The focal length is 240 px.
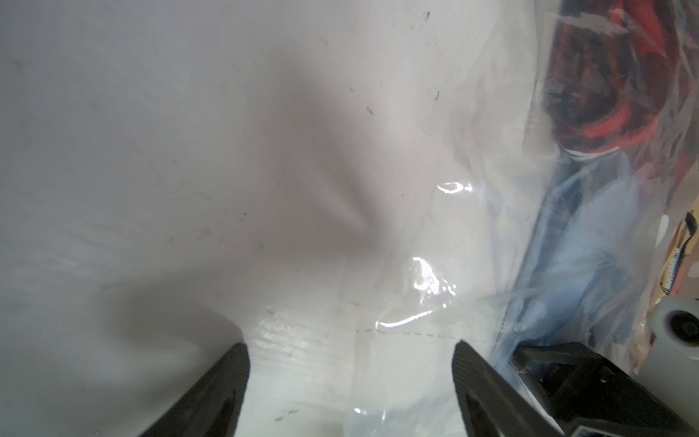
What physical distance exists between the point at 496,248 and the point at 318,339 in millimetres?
133

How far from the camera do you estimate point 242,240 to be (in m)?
0.088

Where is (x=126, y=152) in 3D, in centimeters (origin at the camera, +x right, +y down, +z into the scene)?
(-6.2, -1.6, 6.9)

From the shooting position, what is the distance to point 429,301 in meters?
0.145

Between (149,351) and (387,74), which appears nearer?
(149,351)

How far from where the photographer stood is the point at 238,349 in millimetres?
89

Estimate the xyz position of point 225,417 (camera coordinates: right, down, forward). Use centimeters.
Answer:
(-4.1, 6.4, 8.1)

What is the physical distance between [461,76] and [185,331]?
0.519 ft

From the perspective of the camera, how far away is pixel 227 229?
0.280 ft

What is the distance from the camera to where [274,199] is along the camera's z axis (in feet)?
0.299

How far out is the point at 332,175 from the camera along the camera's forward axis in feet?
0.330

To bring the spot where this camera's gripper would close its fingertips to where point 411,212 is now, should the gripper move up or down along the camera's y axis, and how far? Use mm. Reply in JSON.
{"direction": "up", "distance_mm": 51}

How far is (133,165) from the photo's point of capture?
7.0 cm

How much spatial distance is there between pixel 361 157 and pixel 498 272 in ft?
0.458

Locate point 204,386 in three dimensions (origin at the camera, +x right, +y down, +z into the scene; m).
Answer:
(-0.042, 0.048, 0.072)

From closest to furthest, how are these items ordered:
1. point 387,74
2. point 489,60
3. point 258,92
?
point 258,92, point 387,74, point 489,60

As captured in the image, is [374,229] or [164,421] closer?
[164,421]

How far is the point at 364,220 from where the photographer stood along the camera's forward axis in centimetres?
11.2

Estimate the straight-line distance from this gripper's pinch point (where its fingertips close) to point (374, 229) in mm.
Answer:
50

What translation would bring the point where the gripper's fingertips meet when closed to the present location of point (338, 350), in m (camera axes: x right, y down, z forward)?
(-0.005, 0.012, 0.024)

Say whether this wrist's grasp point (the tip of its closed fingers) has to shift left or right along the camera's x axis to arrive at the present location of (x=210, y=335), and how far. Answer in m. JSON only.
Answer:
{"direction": "left", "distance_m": 0.050}

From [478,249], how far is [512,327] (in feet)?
0.305

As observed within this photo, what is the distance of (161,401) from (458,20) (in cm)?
19.1

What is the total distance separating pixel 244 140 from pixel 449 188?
10.5 cm

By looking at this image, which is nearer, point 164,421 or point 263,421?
point 164,421

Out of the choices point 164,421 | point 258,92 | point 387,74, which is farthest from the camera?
point 387,74

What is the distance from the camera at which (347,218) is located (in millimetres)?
108
